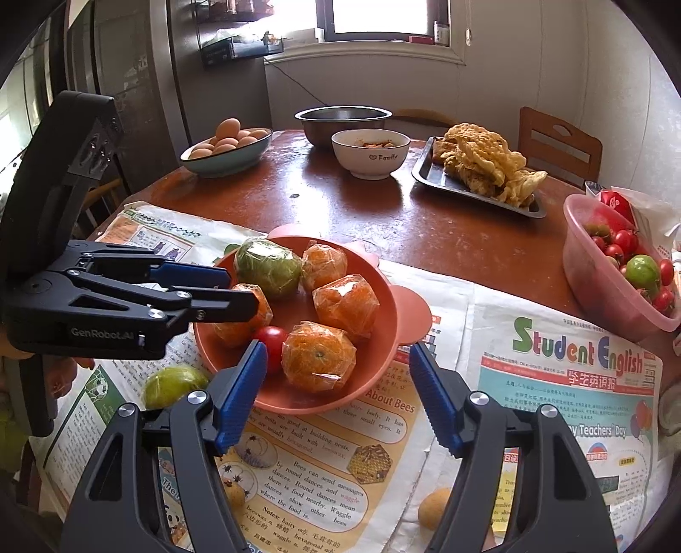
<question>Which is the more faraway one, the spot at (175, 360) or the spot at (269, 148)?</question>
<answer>The spot at (269, 148)</answer>
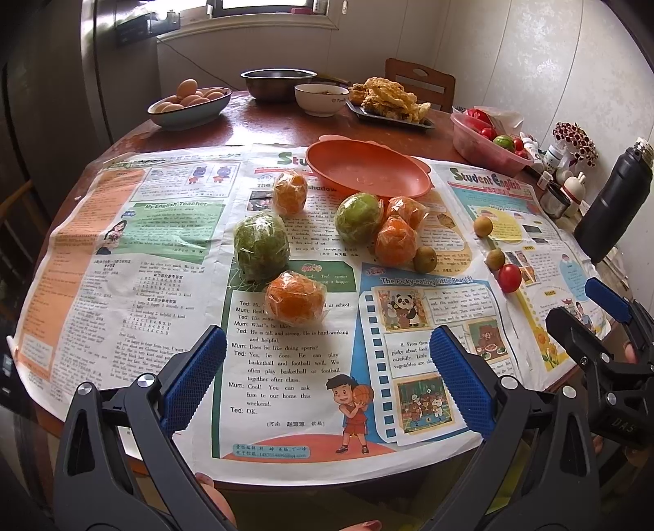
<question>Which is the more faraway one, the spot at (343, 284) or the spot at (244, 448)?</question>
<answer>The spot at (343, 284)</answer>
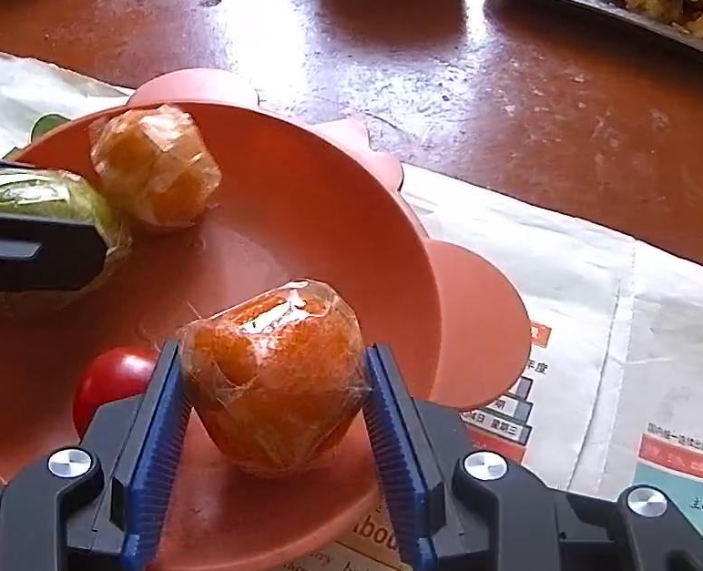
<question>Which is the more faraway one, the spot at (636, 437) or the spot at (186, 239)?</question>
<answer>The spot at (186, 239)</answer>
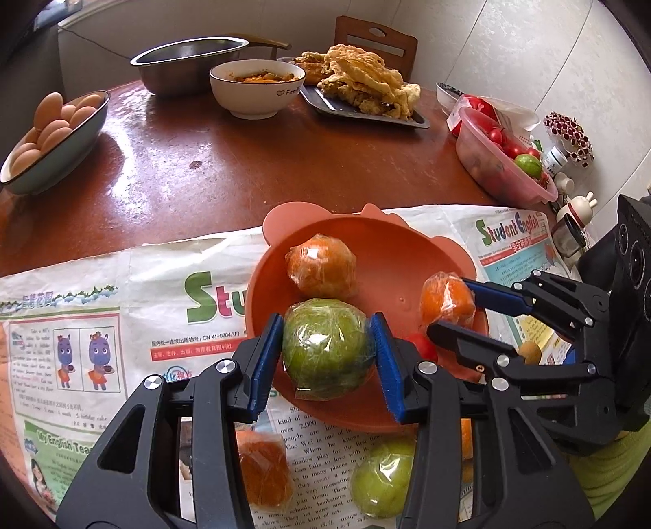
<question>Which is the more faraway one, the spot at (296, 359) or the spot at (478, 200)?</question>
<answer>The spot at (478, 200)</answer>
